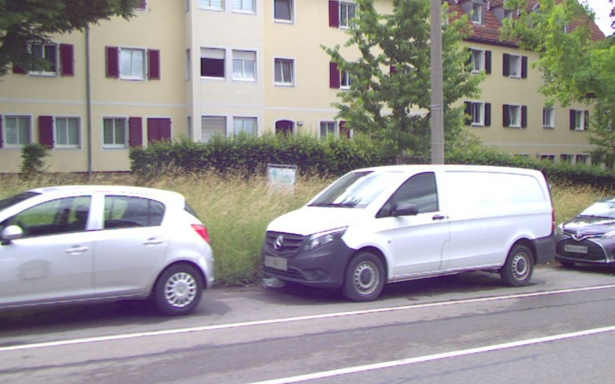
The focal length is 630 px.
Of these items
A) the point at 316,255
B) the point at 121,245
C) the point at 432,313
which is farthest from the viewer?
the point at 316,255

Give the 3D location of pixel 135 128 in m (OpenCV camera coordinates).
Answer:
(-7.42, -2.61, 26.61)

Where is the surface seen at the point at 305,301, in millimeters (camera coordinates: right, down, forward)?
(-34, 1352, 8098)

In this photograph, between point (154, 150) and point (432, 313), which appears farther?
point (154, 150)

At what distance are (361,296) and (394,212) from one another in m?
1.27

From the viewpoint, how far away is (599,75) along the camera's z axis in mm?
22183

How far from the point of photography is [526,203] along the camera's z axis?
10.6m

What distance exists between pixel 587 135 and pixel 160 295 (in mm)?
34135

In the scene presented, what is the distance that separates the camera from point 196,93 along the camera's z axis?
26.9 m

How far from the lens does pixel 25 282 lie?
20.6ft

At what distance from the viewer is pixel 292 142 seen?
22.4m

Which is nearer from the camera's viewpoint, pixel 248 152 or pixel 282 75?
pixel 248 152

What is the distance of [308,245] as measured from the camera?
27.7 ft

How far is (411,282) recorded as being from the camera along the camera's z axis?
9964mm

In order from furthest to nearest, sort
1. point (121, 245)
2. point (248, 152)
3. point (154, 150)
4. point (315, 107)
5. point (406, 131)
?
point (315, 107), point (248, 152), point (154, 150), point (406, 131), point (121, 245)

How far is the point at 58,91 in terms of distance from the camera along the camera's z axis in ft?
82.6

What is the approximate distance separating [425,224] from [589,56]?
15.4 metres

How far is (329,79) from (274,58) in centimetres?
363

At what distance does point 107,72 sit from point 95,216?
20825 millimetres

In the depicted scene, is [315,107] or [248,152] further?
[315,107]

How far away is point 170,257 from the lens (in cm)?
731

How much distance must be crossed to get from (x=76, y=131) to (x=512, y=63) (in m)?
26.4

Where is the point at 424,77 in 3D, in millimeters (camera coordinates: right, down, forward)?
(2892, -2741, 15758)
